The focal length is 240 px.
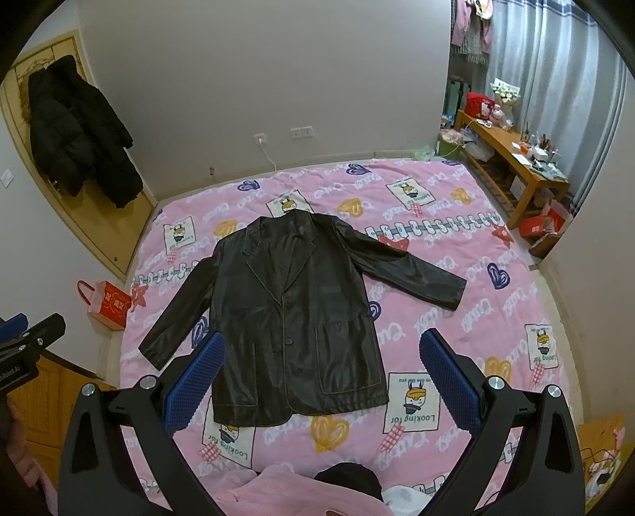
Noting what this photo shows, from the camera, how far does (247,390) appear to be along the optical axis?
0.652m

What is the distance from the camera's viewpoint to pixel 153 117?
4.644 feet

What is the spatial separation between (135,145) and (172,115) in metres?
0.509

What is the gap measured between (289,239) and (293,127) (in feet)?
4.421

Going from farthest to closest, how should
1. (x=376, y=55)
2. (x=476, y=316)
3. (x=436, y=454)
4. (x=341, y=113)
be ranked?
(x=341, y=113) → (x=376, y=55) → (x=476, y=316) → (x=436, y=454)

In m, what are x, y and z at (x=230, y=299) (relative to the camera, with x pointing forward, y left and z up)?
(0.833, 0.321, -0.141)

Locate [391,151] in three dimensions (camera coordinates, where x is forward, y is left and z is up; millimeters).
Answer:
(2106, -690, 1048)

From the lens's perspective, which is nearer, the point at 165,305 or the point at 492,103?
the point at 165,305

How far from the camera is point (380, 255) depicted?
86.5 cm

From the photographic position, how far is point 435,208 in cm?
100.3

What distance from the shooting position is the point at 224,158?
1960 mm

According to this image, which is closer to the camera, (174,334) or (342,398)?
(342,398)

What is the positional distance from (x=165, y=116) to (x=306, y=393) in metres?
2.160

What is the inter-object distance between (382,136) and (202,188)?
5.917 ft

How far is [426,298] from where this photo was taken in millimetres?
756

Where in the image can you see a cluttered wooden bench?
(512, 167)

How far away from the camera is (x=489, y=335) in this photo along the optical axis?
0.659 meters

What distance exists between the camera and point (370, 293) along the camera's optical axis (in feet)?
2.641
